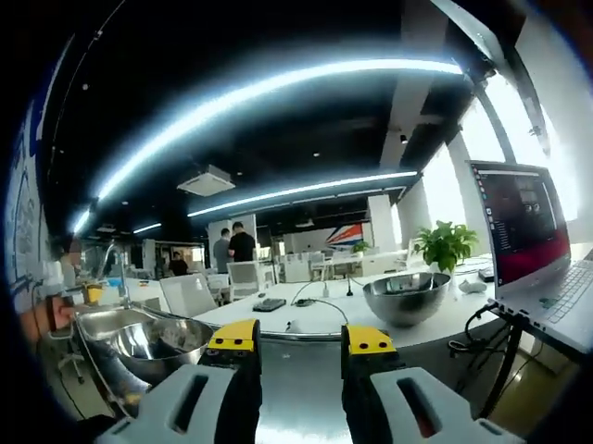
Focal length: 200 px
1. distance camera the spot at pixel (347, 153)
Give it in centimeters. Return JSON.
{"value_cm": 369.5}
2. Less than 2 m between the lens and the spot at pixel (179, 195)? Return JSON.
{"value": false}
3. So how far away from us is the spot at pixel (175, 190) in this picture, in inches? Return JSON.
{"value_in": 148.0}
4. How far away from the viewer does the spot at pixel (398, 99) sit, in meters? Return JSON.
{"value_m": 2.034}
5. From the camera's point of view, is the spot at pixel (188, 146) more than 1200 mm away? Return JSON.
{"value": true}
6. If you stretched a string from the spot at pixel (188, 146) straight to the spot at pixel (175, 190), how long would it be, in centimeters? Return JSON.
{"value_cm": 167.3}
